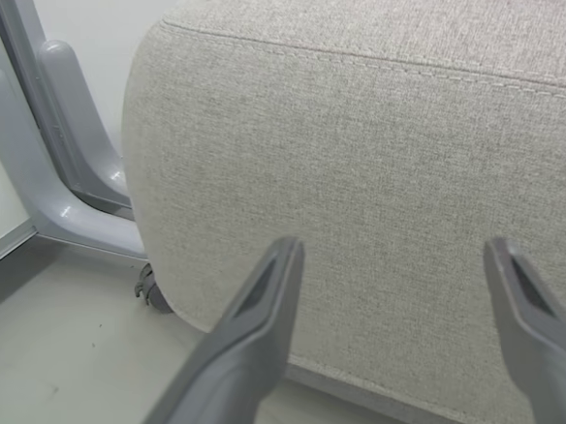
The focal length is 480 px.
Need to know if the spot at x=315, y=236 is further from the camera than the spot at x=464, y=233. Answer yes or no.

yes

Estimate the real-world distance between the spot at x=68, y=125 and the spot at x=315, y=236.

around 17.0 in

Is the spot at x=68, y=125 or the spot at x=208, y=94 the nearer one?

the spot at x=208, y=94

Pick the nearer of the spot at x=342, y=393 and the spot at x=364, y=226.

the spot at x=364, y=226

At what distance from the camera does the spot at x=15, y=408 appear?

around 19.3 in

I need the actual distance from the spot at x=342, y=393 to the spot at x=15, y=408, not the on-screen one.

around 12.3 in

